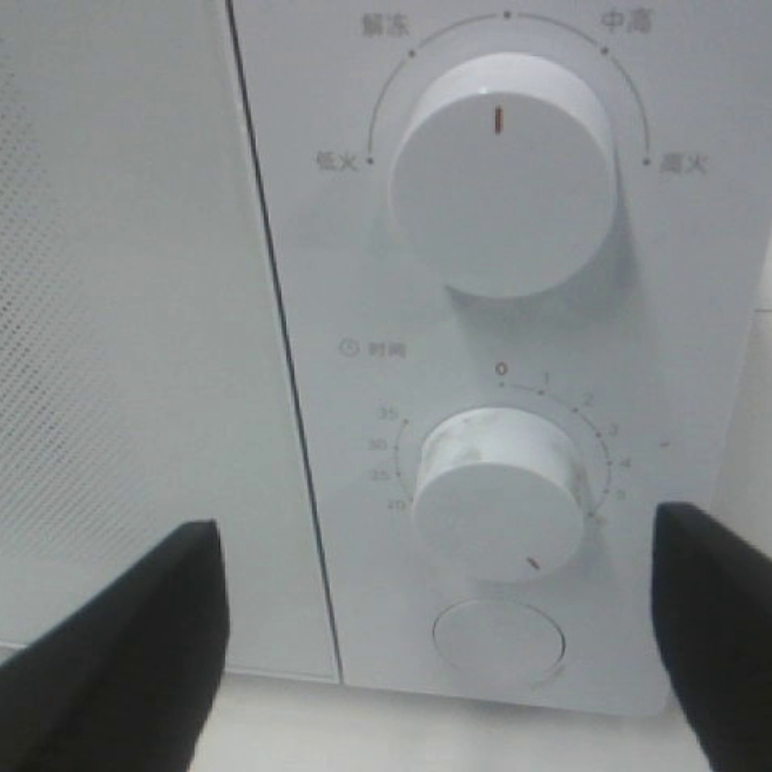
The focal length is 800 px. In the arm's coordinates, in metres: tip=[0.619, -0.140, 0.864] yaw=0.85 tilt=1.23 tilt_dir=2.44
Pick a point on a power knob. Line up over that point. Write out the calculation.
Power knob: pixel (504, 174)
Where the gripper would land: below the image
Error right in the image ≈ 0.014 m
Error up in the image ≈ 0.043 m
Image right, in the arm's axes = (cos(yaw), sin(yaw)) = (cos(0.85), sin(0.85)) = (0.660, 0.751)
Image up, in the arm's axes = (-sin(yaw), cos(yaw)) = (-0.751, 0.660)
Move = error right · image right + error up · image up = 0.014 · (0.660, 0.751) + 0.043 · (-0.751, 0.660) = (-0.023, 0.039) m
Goal = tip + move = (0.619, -0.140) + (-0.023, 0.039) = (0.596, -0.101) m
Length of the move = √((-0.023)² + 0.039²) = 0.045 m
Already lined up (within 0.02 m)? 0.045 ≥ 0.02, so no
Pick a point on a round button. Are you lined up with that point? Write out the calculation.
Round button: pixel (502, 639)
Where the gripper would land: below the image
Error right in the image ≈ 0.018 m
Error up in the image ≈ 0.046 m
Image right, in the arm's axes = (cos(yaw), sin(yaw)) = (cos(0.85), sin(0.85)) = (0.660, 0.751)
Image up, in the arm's axes = (-sin(yaw), cos(yaw)) = (-0.751, 0.660)
Move = error right · image right + error up · image up = 0.018 · (0.660, 0.751) + 0.046 · (-0.751, 0.660) = (-0.023, 0.044) m
Goal = tip + move = (0.619, -0.140) + (-0.023, 0.044) = (0.596, -0.096) m
Length of the move = √((-0.023)² + 0.044²) = 0.050 m
Lined up (within 0.02 m)? 0.050 ≥ 0.02, so no
